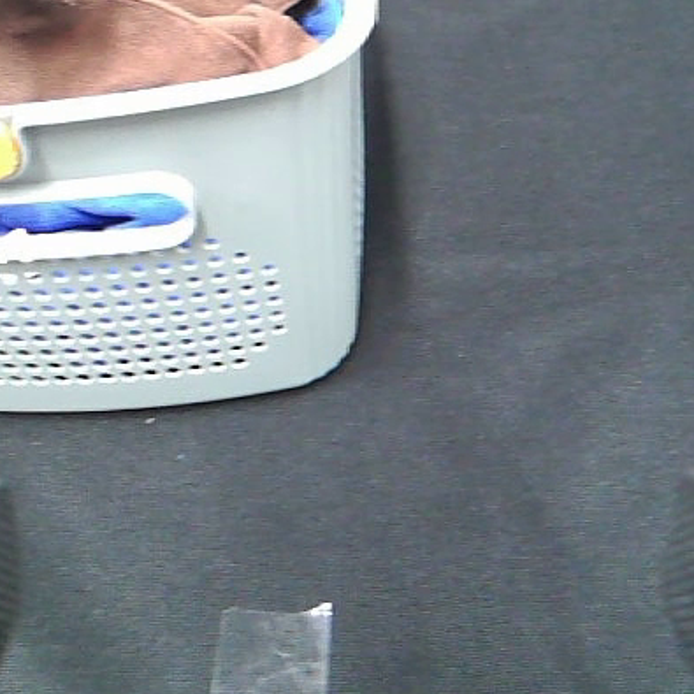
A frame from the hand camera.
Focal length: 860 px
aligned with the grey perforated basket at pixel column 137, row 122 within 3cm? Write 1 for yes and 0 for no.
0
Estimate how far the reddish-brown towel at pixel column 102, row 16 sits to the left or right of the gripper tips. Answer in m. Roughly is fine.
left 0.12m
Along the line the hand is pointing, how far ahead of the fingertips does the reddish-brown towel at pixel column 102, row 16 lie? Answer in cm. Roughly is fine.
38cm
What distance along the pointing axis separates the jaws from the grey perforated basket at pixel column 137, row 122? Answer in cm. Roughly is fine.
19cm
